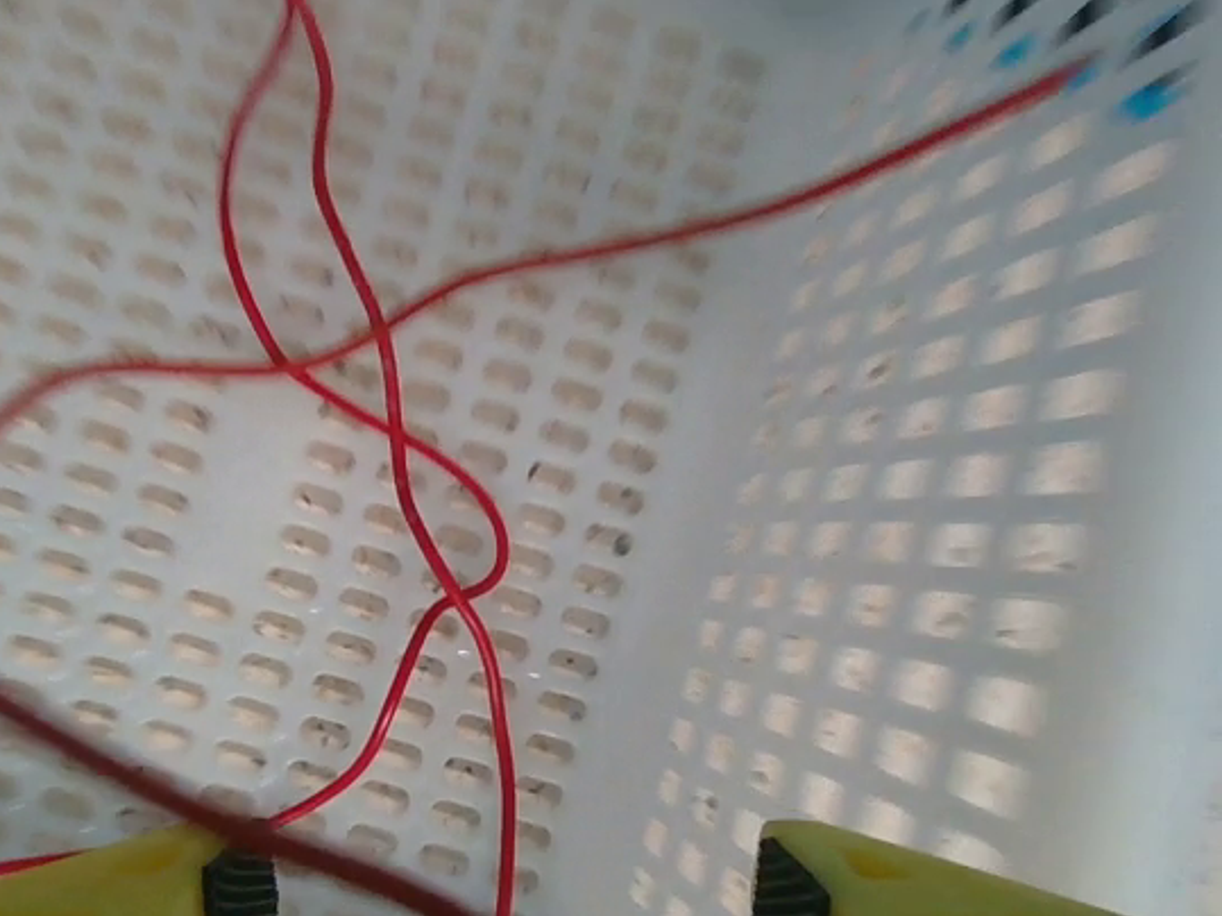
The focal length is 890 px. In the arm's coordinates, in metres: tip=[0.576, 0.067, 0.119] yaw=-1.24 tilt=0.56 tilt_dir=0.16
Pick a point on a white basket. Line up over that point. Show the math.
White basket: pixel (982, 563)
Going straight down, the gripper lands at: (460, 729)
Offset right in the image ≈ 0.064 m
Offset up in the image ≈ 0.033 m
Image right, in the arm's axes = (cos(yaw), sin(yaw)) = (cos(-1.24), sin(-1.24)) = (0.325, -0.946)
Image up, in the arm's axes = (-sin(yaw), cos(yaw)) = (0.946, 0.325)
Move = offset right · image right + offset up · image up = 0.064 · (0.325, -0.946) + 0.033 · (0.946, 0.325) = (0.052, -0.050) m
Goal = tip + move = (0.576, 0.067) + (0.052, -0.050) = (0.628, 0.017) m
Length of the move = √(0.052² + (-0.050)²) = 0.072 m
Lined up before moving (within 0.02 m)? 0.072 ≥ 0.02, so no
